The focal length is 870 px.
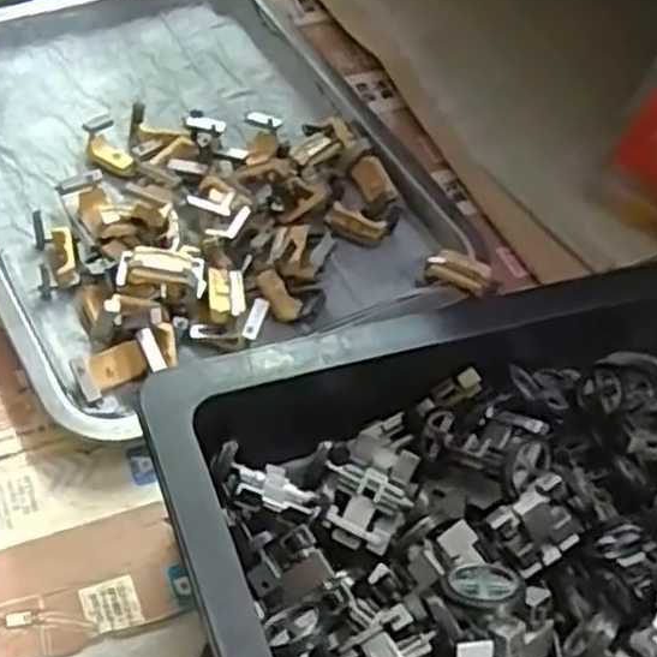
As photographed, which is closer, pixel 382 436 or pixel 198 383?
pixel 198 383

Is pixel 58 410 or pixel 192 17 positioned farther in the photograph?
pixel 192 17

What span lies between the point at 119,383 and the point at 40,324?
0.175 ft

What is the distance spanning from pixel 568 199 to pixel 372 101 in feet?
0.463

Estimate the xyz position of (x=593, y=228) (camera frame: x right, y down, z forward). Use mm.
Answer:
(154, -59, 543)

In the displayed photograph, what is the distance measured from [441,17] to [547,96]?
0.098 m

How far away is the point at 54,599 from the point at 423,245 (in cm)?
28.4

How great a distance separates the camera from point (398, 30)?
0.616 m

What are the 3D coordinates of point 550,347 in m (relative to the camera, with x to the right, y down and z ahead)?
(0.098, 0.008, 0.412)

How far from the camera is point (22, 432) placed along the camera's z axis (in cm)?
39.8

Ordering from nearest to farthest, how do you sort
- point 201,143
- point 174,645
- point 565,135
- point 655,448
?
point 174,645 < point 655,448 < point 201,143 < point 565,135

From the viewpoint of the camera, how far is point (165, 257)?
41.9 cm

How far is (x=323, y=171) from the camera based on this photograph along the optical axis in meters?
0.507

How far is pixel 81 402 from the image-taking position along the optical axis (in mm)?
405

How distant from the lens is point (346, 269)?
19.74 inches

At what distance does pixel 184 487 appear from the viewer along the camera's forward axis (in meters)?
0.308

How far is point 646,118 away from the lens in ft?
1.636

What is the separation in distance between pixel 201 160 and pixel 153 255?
10.5 centimetres

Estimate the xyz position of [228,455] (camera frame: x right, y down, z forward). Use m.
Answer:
(-0.040, 0.050, 0.339)

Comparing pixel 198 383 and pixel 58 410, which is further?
pixel 58 410

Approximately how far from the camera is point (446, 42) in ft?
1.995

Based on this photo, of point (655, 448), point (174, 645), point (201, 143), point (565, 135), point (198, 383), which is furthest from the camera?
point (565, 135)
